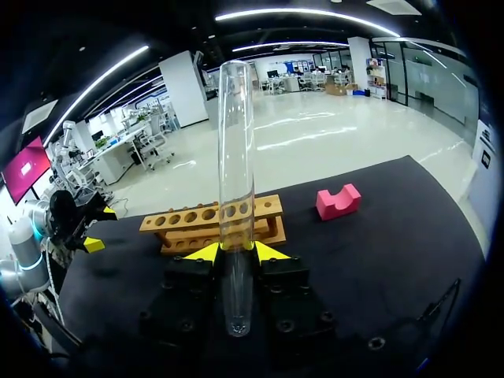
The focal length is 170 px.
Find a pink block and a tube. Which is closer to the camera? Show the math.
Pink block: pixel (342, 204), depth ~ 26.4 cm
Tube: pixel (235, 86), depth ~ 8.7 cm
Depths: 8.7 < 26.4
Closer to the camera: tube
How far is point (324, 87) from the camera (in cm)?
485.9
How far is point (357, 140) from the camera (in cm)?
203.5
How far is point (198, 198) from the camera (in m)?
1.78
